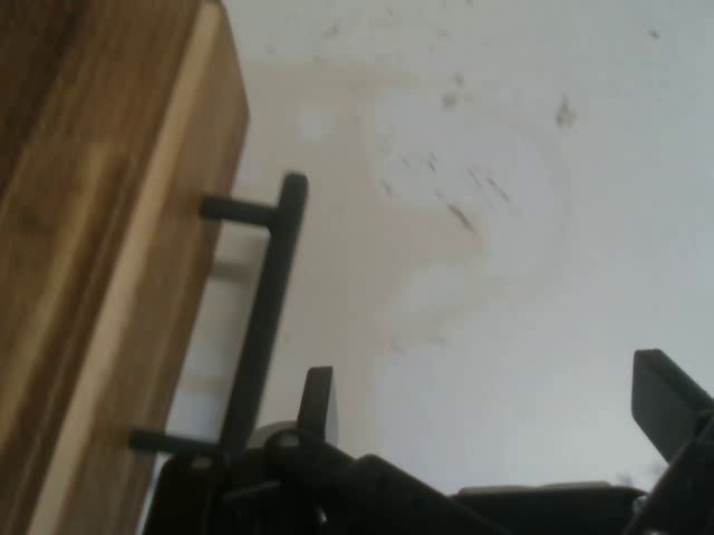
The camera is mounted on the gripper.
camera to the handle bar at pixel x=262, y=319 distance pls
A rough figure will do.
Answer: 34 centimetres
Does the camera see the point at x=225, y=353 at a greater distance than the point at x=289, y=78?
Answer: no
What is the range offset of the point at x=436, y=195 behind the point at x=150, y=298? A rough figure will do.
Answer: 14 centimetres
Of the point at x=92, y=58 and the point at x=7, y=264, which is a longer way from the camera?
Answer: the point at x=92, y=58
